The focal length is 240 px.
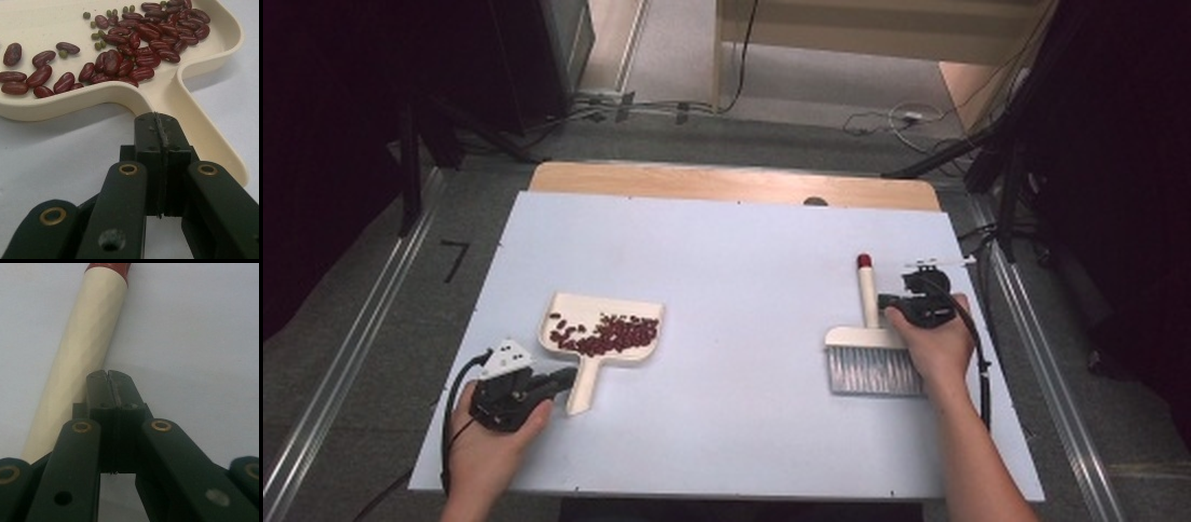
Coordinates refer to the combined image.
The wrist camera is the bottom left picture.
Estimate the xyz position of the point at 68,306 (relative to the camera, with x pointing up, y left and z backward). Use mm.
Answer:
(51, 36, -134)

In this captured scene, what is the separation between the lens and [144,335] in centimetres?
13.0

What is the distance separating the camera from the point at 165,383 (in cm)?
12.2

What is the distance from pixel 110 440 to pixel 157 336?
0.071m

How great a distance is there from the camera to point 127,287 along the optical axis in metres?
0.130

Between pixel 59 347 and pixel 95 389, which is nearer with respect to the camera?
pixel 95 389

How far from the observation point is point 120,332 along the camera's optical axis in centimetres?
13.0

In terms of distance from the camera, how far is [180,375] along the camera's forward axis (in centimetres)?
12.3

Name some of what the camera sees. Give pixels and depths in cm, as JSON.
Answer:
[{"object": "brush", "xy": [78, 365], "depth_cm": 10.1}]

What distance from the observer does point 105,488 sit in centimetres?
10.6

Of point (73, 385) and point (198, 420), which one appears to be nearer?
point (73, 385)

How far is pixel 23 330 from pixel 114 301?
0.056 metres

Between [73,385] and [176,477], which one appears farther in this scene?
[73,385]

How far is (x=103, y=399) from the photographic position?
0.269ft

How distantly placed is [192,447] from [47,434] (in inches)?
2.11

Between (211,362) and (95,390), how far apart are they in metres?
0.067

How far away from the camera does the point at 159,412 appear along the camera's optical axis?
0.117 m

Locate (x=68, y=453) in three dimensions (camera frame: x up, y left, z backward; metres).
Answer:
(-0.016, 0.016, -0.060)
